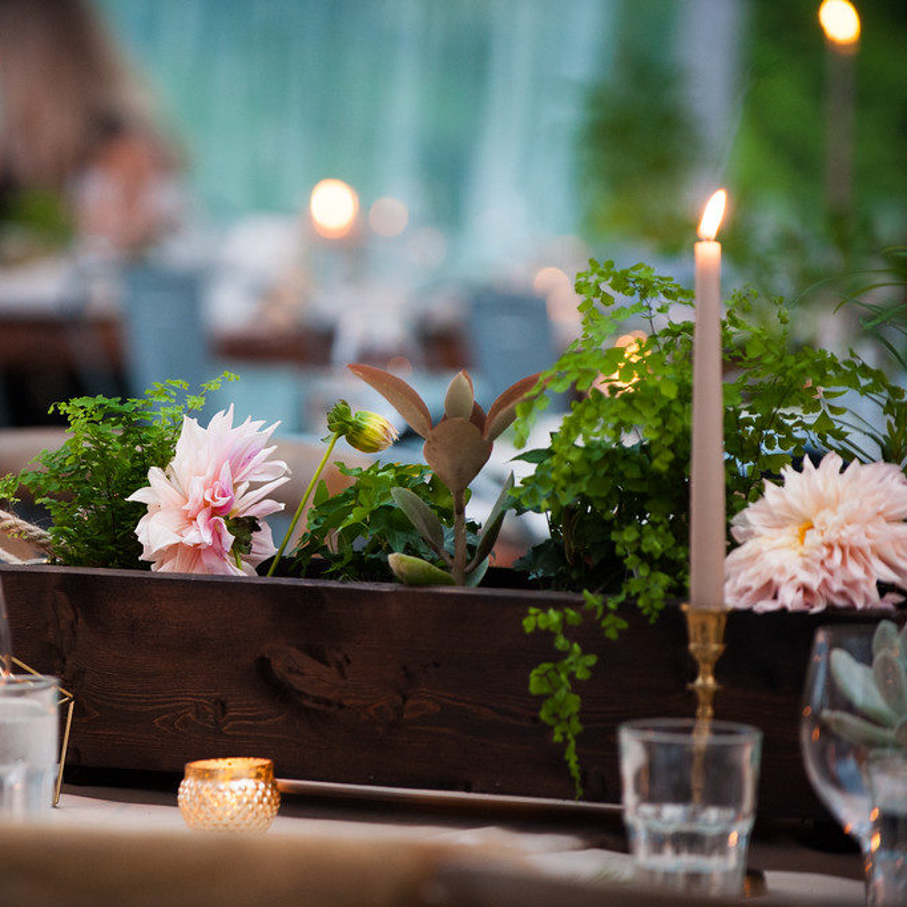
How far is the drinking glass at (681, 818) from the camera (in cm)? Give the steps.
Edges: (689, 719), (690, 893)
Actual size: about 12.2 cm
Size in pixels = sqrt((690 - 689)^2 + (893 - 719)^2) = 174 px
Focal length: about 4590 px
Depth = focal length * actual size / size in pixels = 4590 * 12.2 / 174 = 321.8 cm
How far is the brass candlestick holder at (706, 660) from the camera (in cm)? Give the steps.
Edges: (704, 608), (704, 722)
Actual size: about 8.2 cm
Size in pixels = 722 - 608 = 114 px
Depth = focal length * actual size / size in pixels = 4590 * 8.2 / 114 = 330.2 cm
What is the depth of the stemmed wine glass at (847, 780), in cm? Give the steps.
Edges: (872, 625), (872, 906)
Actual size: about 20.1 cm
Size in pixels = 906 - 625 = 281 px
Depth = focal length * actual size / size in pixels = 4590 * 20.1 / 281 = 328.3 cm
